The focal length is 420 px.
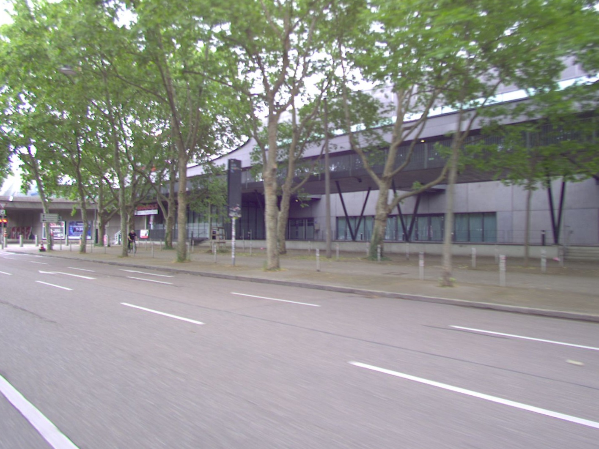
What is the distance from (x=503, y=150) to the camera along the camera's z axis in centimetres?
1906

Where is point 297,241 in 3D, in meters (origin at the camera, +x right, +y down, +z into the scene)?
(-0.16, 1.38, 34.66)

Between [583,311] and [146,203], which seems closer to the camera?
[583,311]

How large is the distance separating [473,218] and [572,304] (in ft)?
97.2

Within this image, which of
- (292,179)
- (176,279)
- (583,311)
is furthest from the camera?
(292,179)

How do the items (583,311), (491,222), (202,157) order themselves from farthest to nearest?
(202,157), (491,222), (583,311)

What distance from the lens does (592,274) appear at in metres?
14.5

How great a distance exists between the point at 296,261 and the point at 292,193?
21.7 feet

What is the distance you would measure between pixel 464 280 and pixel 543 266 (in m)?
5.90

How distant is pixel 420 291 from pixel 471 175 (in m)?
20.8

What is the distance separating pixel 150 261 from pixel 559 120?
2160cm

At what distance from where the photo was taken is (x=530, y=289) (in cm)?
1152

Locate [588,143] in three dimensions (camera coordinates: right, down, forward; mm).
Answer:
(11774, -3200, 16967)

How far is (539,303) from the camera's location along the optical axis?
30.0 feet

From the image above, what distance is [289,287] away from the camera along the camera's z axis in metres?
13.3

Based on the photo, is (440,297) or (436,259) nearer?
(440,297)

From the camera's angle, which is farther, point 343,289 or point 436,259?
point 436,259

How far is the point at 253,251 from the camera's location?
32576 mm

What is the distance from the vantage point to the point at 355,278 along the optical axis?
1427cm

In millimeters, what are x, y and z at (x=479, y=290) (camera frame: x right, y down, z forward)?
(4792, 1695, 11116)

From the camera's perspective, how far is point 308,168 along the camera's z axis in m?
29.3

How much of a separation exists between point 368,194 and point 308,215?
8874 millimetres

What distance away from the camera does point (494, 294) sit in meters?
10.5
